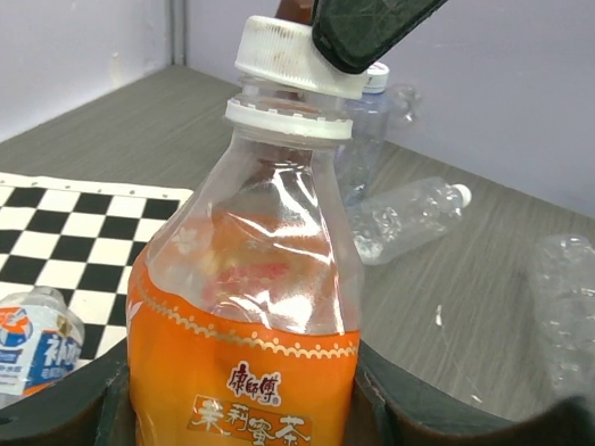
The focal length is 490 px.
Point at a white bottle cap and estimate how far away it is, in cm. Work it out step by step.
Position in the image: (280, 57)
Opposite edges: (297, 86), (311, 31)
Size in pixels = √((311 - 297)² + (86 - 31)²) = 57 px
Physical size ≈ 1.1 cm
Depth = focal length × physical size / size in pixels = 490 × 1.1 / 57 = 9.5 cm
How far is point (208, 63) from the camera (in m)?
0.84
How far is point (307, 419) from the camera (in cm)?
9.4
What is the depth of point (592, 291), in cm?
42.9
